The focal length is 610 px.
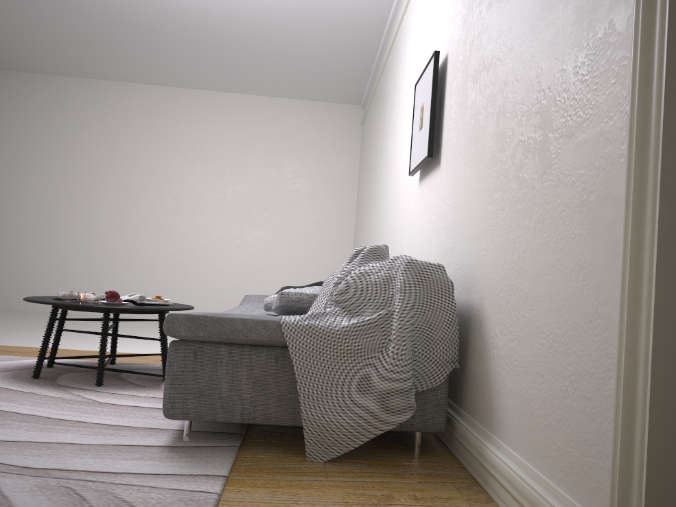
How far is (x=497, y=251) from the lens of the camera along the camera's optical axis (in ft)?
6.91

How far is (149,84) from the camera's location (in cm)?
849

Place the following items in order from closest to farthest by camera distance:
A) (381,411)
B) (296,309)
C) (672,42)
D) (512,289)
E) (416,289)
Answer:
1. (672,42)
2. (512,289)
3. (381,411)
4. (416,289)
5. (296,309)

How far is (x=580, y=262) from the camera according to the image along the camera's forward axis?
4.80ft

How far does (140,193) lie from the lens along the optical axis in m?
8.45

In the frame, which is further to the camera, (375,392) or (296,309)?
(296,309)

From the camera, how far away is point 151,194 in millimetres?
8451

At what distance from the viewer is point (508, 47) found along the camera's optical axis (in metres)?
2.17

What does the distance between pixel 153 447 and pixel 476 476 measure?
1.15m

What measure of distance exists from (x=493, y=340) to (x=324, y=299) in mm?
882

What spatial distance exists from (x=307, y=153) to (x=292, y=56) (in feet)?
5.96

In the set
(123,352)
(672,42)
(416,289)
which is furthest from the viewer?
(123,352)

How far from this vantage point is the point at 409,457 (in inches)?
91.4

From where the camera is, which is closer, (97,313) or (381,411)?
(381,411)

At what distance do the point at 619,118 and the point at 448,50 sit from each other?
2018 mm

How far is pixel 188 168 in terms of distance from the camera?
27.9ft

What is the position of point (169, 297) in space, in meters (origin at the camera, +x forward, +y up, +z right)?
(8.40, -0.60, -2.29)

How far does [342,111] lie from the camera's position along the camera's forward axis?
28.4 feet

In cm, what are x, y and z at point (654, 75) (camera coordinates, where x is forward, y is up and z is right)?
(119, 35, 63)

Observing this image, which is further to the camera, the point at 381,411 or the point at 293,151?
the point at 293,151

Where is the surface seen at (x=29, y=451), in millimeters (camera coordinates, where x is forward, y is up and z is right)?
(2080, -664, -1035)

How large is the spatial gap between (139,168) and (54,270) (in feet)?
5.84

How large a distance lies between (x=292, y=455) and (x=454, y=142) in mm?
1601
